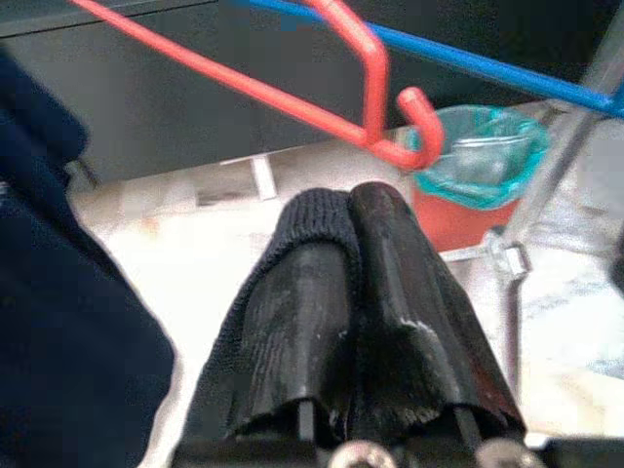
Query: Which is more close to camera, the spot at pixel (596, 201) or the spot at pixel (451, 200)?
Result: spot at pixel (451, 200)
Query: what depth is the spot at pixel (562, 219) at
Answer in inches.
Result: 38.8
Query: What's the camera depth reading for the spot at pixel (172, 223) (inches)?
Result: 44.9
